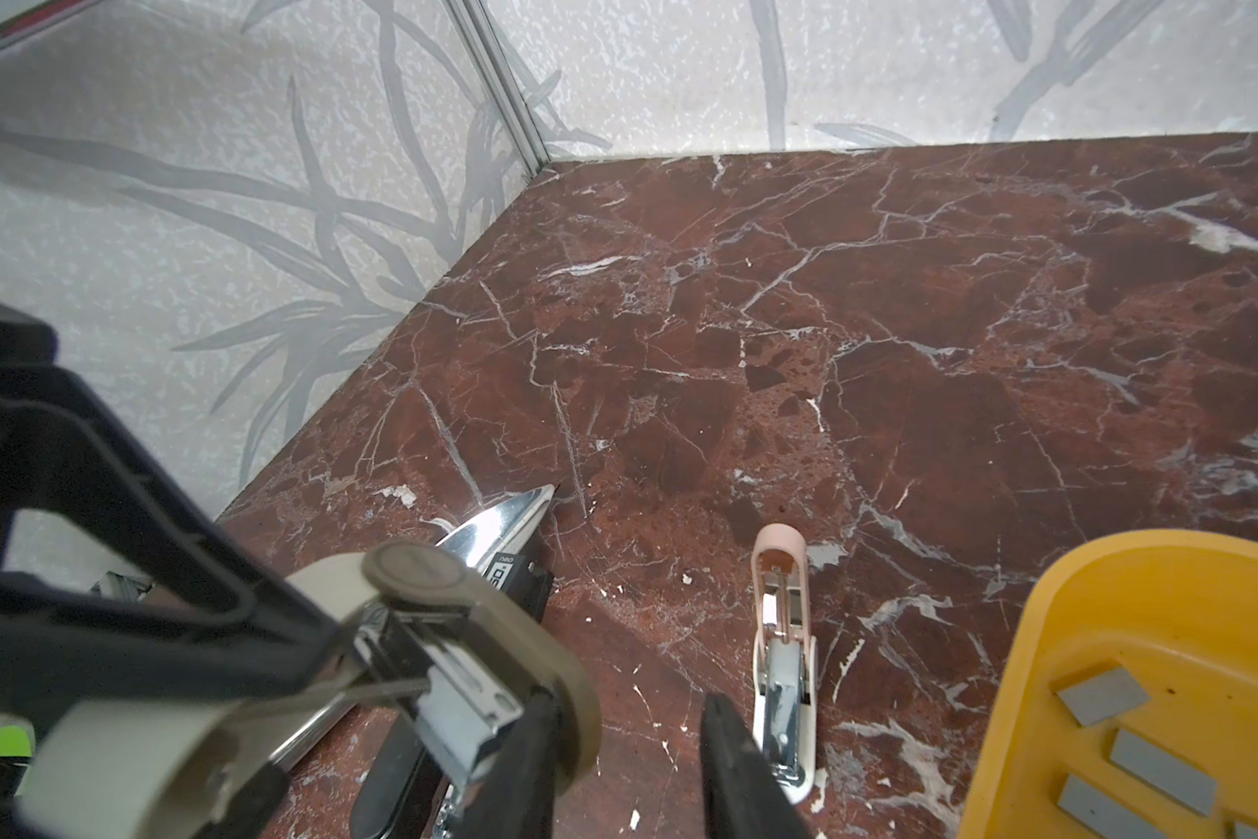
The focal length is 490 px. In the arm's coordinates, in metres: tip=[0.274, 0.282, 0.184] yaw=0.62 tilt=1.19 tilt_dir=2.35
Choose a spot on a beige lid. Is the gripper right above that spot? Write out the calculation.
Beige lid: at (503, 624)
Where the gripper would land: (762, 802)
Gap right in the image ≈ -0.023 m
Gap up in the image ≈ 0.016 m
Image right, in the arm's axes = (cos(yaw), sin(yaw)) = (cos(0.62), sin(0.62)) = (0.814, 0.581)
Image up, in the arm's axes = (-sin(yaw), cos(yaw)) = (-0.581, 0.814)
Move = gap right × image right + gap up × image up = -0.023 × (0.814, 0.581) + 0.016 × (-0.581, 0.814) = (-0.028, 0.000) m
Goal = tip + move = (0.274, 0.282) + (-0.028, 0.000) = (0.246, 0.282) m
Distance to move = √((-0.028)² + 0.000²) = 0.028 m
Lined up (within 0.02 m)? 0.028 ≥ 0.02, so no
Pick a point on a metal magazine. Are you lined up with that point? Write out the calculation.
Metal magazine: at (466, 708)
Where the gripper would land: (762, 802)
Gap right in the image ≈ -0.024 m
Gap up in the image ≈ 0.000 m
Image right, in the arm's axes = (cos(yaw), sin(yaw)) = (cos(0.62), sin(0.62)) = (0.814, 0.581)
Image up, in the arm's axes = (-sin(yaw), cos(yaw)) = (-0.581, 0.814)
Move = gap right × image right + gap up × image up = -0.024 × (0.814, 0.581) + 0.000 × (-0.581, 0.814) = (-0.020, -0.014) m
Goal = tip + move = (0.274, 0.282) + (-0.020, -0.014) = (0.254, 0.268) m
Distance to move = √((-0.020)² + (-0.014)²) = 0.024 m
Lined up (within 0.02 m)? 0.024 ≥ 0.02, so no
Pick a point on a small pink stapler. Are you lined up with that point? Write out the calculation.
Small pink stapler: at (780, 676)
Where the gripper would land: (762, 802)
Gap right in the image ≈ 0.020 m
Gap up in the image ≈ 0.043 m
Image right, in the arm's axes = (cos(yaw), sin(yaw)) = (cos(0.62), sin(0.62)) = (0.814, 0.581)
Image up, in the arm's axes = (-sin(yaw), cos(yaw)) = (-0.581, 0.814)
Move = gap right × image right + gap up × image up = 0.020 × (0.814, 0.581) + 0.043 × (-0.581, 0.814) = (-0.009, 0.047) m
Goal = tip + move = (0.274, 0.282) + (-0.009, 0.047) = (0.265, 0.329) m
Distance to move = √((-0.009)² + 0.047²) = 0.048 m
Lined up (within 0.02 m)? 0.048 ≥ 0.02, so no
